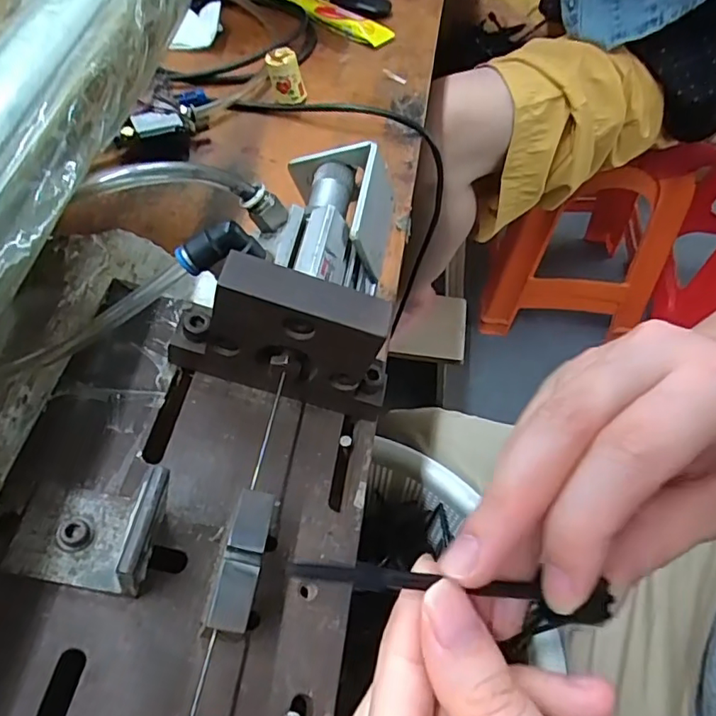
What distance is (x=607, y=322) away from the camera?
48.48 inches

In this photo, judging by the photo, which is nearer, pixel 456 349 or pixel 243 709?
pixel 243 709

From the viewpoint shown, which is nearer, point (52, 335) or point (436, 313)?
point (52, 335)

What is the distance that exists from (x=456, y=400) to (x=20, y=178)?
1238 millimetres

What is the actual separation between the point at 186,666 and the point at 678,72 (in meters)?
0.83

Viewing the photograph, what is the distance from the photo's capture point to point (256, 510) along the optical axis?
214 millimetres

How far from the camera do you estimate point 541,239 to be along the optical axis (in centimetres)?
105.6

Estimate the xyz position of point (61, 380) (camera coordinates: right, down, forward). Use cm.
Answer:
(-13.1, 1.0, 24.6)

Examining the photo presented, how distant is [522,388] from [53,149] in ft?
4.15

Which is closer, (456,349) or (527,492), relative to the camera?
(527,492)

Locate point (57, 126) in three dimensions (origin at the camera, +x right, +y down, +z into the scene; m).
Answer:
(-0.115, -0.089, 0.213)

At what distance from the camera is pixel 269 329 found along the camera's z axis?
0.765 ft

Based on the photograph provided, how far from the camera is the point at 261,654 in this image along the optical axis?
21.7 cm

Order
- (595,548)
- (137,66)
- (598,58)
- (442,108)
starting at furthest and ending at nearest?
(598,58)
(442,108)
(137,66)
(595,548)

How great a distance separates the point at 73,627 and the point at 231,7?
58.7 cm

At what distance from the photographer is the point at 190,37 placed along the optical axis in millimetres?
542

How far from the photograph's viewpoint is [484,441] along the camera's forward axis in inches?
20.68

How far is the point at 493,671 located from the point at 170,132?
16.58 inches

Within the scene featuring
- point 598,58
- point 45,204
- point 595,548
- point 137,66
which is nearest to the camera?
point 595,548

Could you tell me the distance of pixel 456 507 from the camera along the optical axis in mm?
472

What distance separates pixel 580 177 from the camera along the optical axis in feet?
2.47

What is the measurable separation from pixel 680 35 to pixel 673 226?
43.9cm

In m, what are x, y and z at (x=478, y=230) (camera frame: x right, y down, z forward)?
(0.190, -0.200, 0.880)
